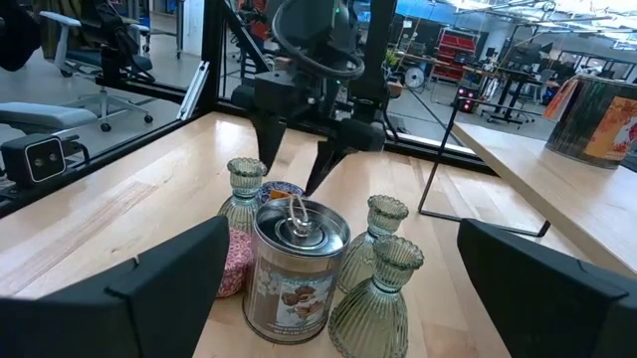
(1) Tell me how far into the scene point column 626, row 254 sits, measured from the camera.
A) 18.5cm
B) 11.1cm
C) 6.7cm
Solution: A)
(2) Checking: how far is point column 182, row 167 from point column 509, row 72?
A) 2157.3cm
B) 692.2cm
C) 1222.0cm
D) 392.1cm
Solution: D)
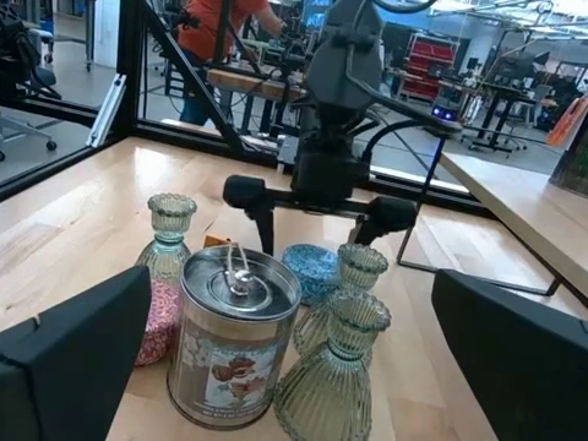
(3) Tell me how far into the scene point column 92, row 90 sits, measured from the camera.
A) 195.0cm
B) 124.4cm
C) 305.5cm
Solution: C)
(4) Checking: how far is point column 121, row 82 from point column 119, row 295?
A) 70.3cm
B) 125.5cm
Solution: A)
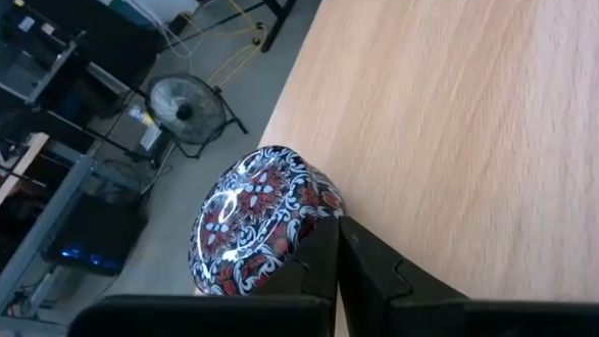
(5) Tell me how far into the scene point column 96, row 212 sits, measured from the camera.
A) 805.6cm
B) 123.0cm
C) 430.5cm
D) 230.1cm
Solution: D)
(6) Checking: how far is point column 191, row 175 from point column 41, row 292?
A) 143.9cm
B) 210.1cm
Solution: A)
